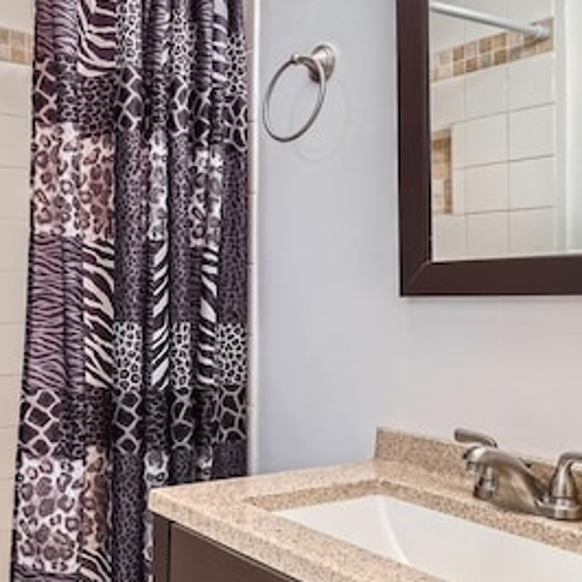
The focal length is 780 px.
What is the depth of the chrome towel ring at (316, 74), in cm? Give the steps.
Edges: (319, 43), (288, 143)
Physical span ≈ 21.7 cm
Span in the image = sqrt((319 - 288)^2 + (143 - 43)^2) = 105 px
Distance from the camera = focal length * physical span / span in the image = 780 * 21.7 / 105 = 161.2 cm
